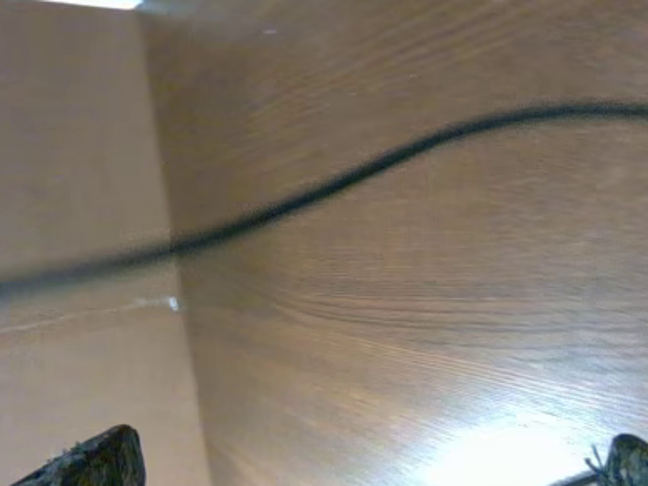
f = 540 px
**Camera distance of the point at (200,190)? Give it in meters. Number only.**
0.688

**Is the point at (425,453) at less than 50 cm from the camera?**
yes

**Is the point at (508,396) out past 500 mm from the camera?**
no

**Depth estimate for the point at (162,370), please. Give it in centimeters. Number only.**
80.0

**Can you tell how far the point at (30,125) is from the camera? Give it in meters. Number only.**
0.734

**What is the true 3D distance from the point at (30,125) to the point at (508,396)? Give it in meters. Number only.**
0.689

